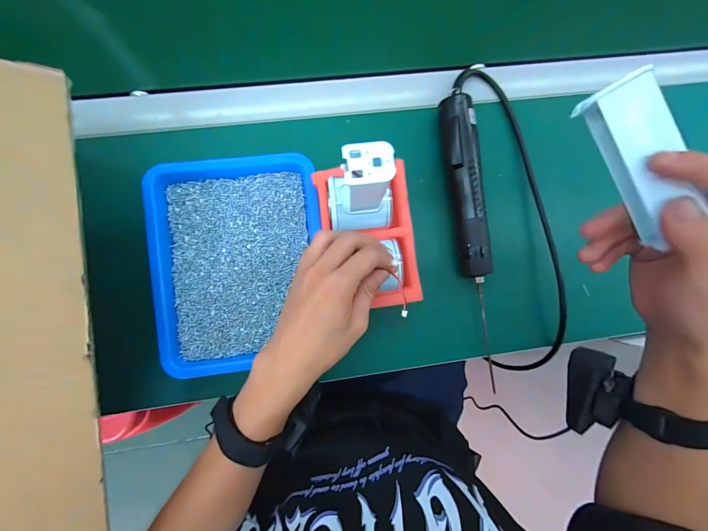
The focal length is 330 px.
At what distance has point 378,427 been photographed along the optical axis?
39.9 centimetres

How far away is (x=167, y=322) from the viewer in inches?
13.01

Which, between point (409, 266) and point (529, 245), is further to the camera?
point (529, 245)

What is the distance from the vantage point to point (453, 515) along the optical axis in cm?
24.6

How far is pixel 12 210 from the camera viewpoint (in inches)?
8.63

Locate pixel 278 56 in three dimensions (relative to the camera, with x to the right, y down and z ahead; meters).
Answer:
(-0.202, -0.557, 0.865)

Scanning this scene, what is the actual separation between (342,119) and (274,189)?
11.6 cm

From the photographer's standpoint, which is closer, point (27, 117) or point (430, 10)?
point (27, 117)

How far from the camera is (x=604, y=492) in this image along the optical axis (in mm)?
300

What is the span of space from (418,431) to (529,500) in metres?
0.324

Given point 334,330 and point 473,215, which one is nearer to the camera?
point 334,330

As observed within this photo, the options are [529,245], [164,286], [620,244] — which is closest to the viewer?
[620,244]

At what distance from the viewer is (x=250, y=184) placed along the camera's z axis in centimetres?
35.4

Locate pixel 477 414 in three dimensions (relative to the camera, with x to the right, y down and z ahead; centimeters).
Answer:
(24.7, 29.8, 65.1)

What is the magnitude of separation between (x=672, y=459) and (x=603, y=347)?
0.563 ft

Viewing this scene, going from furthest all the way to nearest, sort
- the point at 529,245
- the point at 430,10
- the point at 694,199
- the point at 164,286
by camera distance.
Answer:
the point at 430,10
the point at 529,245
the point at 164,286
the point at 694,199

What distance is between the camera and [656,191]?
0.602 feet

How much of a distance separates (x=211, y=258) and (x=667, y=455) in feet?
1.439

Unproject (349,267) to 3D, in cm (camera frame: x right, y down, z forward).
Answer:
(-0.3, 0.2, 24.9)

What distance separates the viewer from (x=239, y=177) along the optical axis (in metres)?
0.353

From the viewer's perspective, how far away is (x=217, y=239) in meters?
0.351

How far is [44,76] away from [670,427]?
1.701 ft

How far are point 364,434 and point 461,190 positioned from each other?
0.299 m
